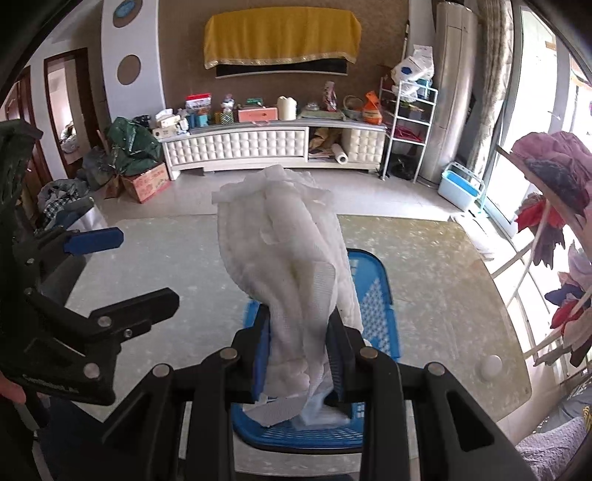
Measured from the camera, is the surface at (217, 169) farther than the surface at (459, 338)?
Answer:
yes
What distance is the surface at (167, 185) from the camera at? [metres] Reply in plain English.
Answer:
Its depth is about 1.51m.
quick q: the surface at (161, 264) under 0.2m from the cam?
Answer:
no
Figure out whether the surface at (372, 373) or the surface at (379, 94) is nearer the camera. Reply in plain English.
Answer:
The surface at (372, 373) sits closer.
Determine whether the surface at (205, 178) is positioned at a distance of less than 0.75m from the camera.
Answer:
no
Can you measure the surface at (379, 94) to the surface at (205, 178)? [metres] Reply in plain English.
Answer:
roughly 1.53m
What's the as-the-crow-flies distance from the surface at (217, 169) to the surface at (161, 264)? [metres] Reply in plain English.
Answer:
roughly 1.33m
